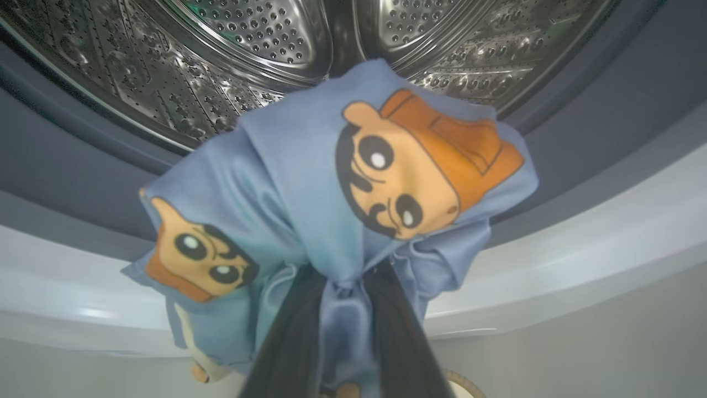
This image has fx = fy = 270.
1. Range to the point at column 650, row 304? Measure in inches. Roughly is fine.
19in
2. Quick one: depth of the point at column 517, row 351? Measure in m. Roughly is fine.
0.42m
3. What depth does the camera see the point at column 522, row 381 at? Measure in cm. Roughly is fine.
40cm
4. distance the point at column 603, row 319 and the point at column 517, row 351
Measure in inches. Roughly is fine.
7in
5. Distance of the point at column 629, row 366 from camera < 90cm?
Yes
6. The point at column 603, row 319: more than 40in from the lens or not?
No
